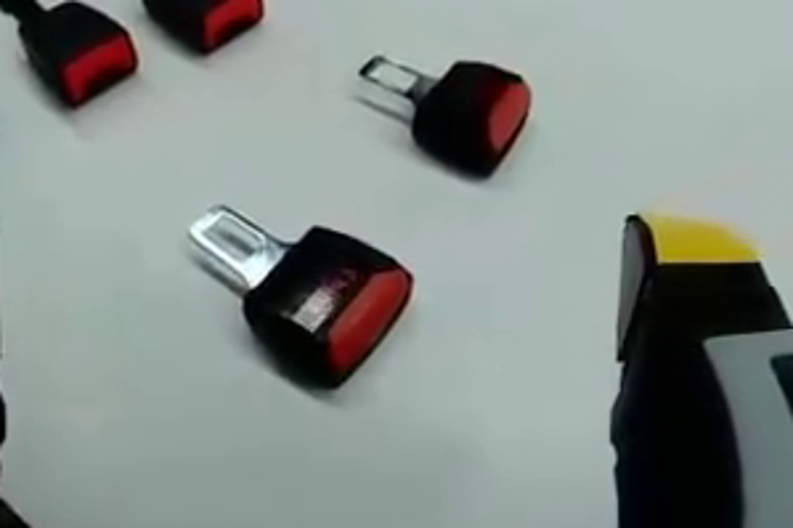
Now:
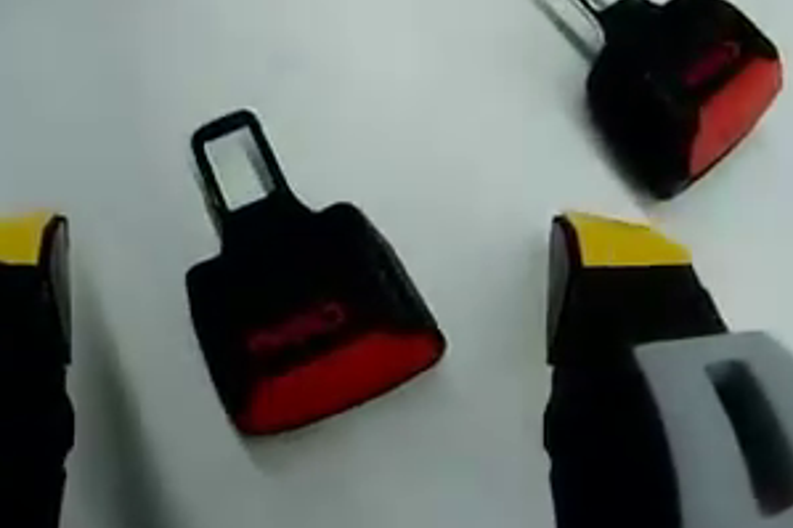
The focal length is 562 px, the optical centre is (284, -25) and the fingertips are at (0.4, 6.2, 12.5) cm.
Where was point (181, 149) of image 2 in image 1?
[176, 250]
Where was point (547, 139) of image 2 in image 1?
[399, 169]
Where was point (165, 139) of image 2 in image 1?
[156, 251]
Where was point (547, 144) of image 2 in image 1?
[400, 171]
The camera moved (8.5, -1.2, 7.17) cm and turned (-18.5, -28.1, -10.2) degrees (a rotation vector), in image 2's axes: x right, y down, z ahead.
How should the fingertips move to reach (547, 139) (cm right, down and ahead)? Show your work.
Same point in image 1: (399, 169)
Lens distortion: too large to triangulate
Depth by eye ≈ 14.0 cm
Right of the camera ≈ 7.3 cm
Down from the camera ≈ 4.6 cm
From the fingertips = (right, down, depth) − fingertips = (7.3, 4.6, 14.0) − (0.4, 6.2, 12.5) = (6.9, -1.6, 1.5) cm
Between the fingers? no
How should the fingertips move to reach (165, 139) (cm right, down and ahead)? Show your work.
Same point in image 1: (156, 251)
Lens distortion: large, but it has little effect on this depth
With the camera's turn undone = (156, 251) rotated by (18.5, 28.1, 10.2) degrees = (410, 48)
Disparity in x = 410 − 165 = 245 px
Pixels from centre = 410 − 284 = 126 px
Depth = (focal length × move right − pixels from centre × move ahead) / disparity = (562 × 8.5 − 126 × 7.17) / 245 = (4777 − 903.42) / 245 = 3873.58 / 245 = 15.8 cm
Right of the camera ≈ -3.5 cm
Down from the camera ≈ 4.8 cm
From the fingertips = (right, down, depth) − fingertips = (-3.5, 4.8, 15.8) − (0.4, 6.2, 12.5) = (-3.9, -1.4, 3.3) cm
Between the fingers? no
